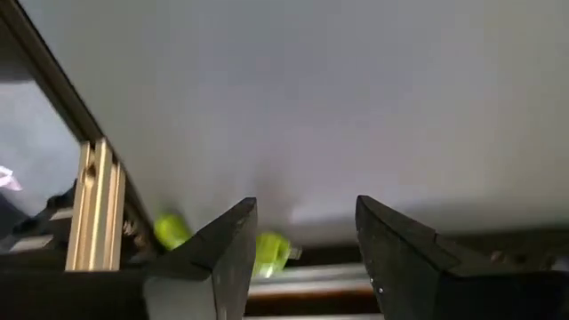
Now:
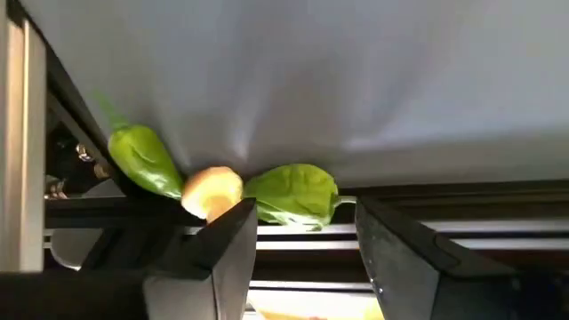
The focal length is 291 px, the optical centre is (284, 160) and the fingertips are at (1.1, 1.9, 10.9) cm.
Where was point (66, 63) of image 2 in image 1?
[133, 183]
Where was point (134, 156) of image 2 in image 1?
[169, 234]
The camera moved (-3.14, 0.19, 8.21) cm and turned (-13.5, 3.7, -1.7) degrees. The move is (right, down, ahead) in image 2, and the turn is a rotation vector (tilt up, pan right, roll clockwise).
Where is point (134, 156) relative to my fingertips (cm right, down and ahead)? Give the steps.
Match in image 1: (169, 234)
Lens distortion: small
Without the rotation = (169, 234) rotated by (13.5, -3.7, 1.7) degrees = (149, 161)
Parallax in x = 149 - 134 = 15 px
Pixels from centre = 149 - 284 = -135 px
Depth = (focal length · move right - pixels from centre · move ahead) / parallax = (291 · (-3.14) - (-135) · 8.21) / 15 = (-913.74 - (-1108.35)) / 15 = 194.61 / 15 = 13.0 cm
Right of the camera = (x - centre x) · depth / focal length = (134 - 284) · 13.0 / 291 = -6.7 cm
Down from the camera = (y - centre y) · depth / focal length = (156 - 160) · 13.0 / 291 = -0.2 cm
From the fingertips = (right, down, depth) - fingertips = (-6.7, -0.2, 13.0) - (1.1, 1.9, 10.9) = (-7.8, -2.1, 2.1) cm
Between the fingers? no
